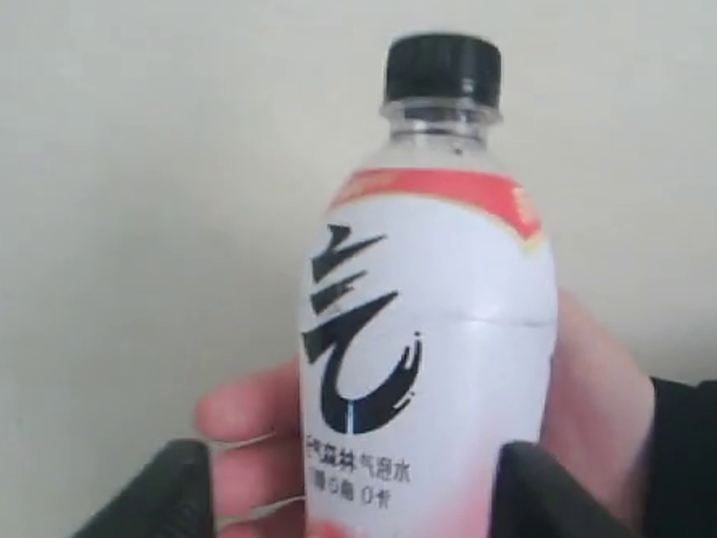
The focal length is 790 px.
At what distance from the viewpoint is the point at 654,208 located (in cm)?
32.0

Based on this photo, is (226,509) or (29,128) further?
(29,128)

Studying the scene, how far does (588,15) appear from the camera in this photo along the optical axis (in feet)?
1.08

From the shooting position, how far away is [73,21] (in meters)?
0.35

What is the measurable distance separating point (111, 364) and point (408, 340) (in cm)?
21.6

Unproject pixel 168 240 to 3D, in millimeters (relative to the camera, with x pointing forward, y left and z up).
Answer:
(336, 81, 12)

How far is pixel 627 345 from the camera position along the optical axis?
31.6cm

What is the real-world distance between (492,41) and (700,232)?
114 mm

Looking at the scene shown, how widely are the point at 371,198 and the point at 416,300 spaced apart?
0.076ft

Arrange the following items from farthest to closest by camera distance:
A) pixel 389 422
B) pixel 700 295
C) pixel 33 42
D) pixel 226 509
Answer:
pixel 33 42, pixel 700 295, pixel 226 509, pixel 389 422

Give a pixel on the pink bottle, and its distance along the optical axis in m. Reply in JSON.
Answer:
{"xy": [427, 356], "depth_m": 0.150}

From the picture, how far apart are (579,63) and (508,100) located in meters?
0.03

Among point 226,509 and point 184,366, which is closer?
point 226,509

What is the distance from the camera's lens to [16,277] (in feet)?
1.11

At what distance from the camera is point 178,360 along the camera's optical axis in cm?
33.0

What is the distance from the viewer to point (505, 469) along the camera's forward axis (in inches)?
4.29

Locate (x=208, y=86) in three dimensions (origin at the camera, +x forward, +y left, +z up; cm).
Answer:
(34.1, 6.4, 7.8)

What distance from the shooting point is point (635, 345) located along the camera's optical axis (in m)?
0.32
